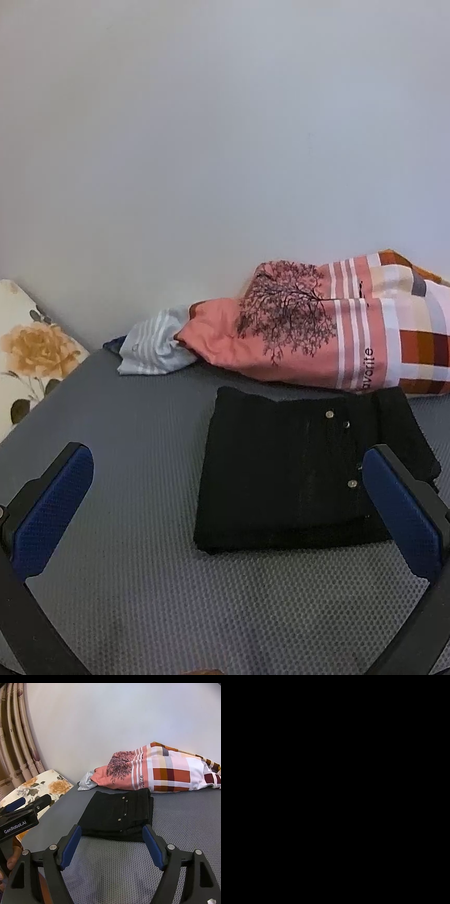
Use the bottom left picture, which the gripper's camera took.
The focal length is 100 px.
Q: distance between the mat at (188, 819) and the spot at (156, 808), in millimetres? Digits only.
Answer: 132
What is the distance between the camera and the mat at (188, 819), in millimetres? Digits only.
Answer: 278
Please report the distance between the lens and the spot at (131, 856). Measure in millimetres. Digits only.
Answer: 245
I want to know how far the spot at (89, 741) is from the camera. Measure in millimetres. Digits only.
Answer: 633
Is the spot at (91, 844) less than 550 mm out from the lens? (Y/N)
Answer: Y
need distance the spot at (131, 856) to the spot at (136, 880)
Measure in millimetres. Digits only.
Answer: 74
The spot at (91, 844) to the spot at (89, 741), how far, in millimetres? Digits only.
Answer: 619
